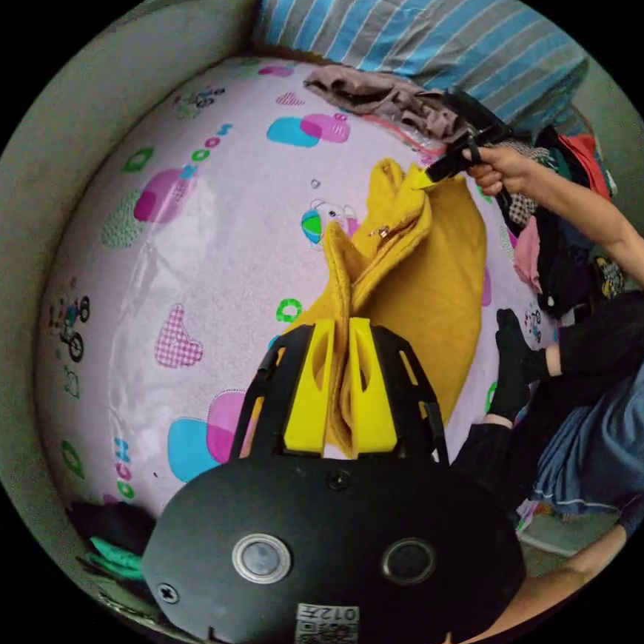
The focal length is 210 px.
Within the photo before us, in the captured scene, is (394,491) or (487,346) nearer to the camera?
(394,491)

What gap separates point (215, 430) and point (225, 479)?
33.6 cm

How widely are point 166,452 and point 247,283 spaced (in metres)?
0.36

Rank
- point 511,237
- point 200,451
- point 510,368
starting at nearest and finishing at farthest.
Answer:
point 200,451 < point 510,368 < point 511,237

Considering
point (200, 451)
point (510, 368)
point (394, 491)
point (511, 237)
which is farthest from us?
point (511, 237)

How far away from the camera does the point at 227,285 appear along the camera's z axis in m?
0.34

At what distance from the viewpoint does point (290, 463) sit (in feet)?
0.17

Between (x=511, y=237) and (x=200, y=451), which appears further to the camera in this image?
(x=511, y=237)

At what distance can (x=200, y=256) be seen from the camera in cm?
33.6

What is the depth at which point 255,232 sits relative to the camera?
36.6 cm

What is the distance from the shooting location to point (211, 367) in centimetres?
32.0

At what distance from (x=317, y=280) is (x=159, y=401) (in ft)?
1.20

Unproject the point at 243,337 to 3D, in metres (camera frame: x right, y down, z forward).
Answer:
(-0.132, 0.025, 0.340)

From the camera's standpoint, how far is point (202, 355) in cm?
31.9

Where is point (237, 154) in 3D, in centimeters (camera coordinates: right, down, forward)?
(-20.4, -39.2, 37.5)

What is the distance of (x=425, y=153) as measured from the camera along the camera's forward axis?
1.728 ft

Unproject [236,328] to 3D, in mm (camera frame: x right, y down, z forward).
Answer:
(-145, 10, 338)

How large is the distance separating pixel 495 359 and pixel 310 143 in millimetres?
790

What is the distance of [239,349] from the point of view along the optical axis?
0.34m

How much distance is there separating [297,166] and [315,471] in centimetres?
54.1

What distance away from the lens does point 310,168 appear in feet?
1.35

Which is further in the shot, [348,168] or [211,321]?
[348,168]

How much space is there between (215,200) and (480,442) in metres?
0.84
